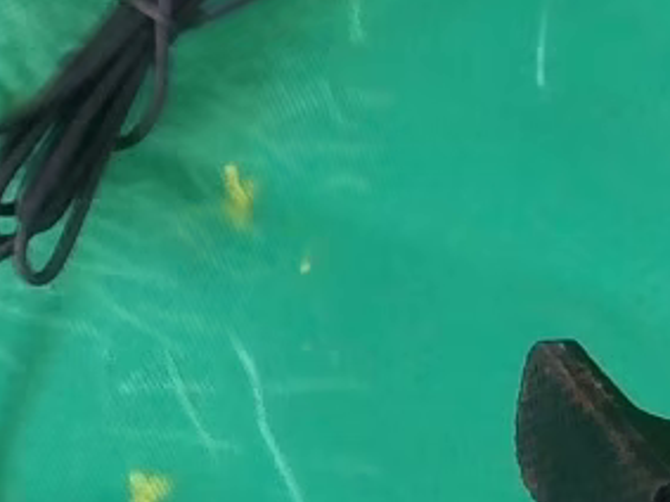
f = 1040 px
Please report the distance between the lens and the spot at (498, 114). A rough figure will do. Its depth is about 27 cm.
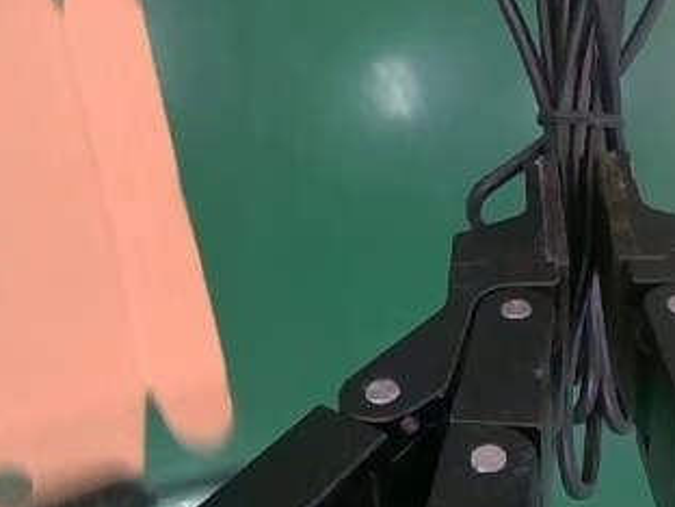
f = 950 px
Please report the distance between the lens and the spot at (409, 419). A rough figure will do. Its depth is about 10 cm.
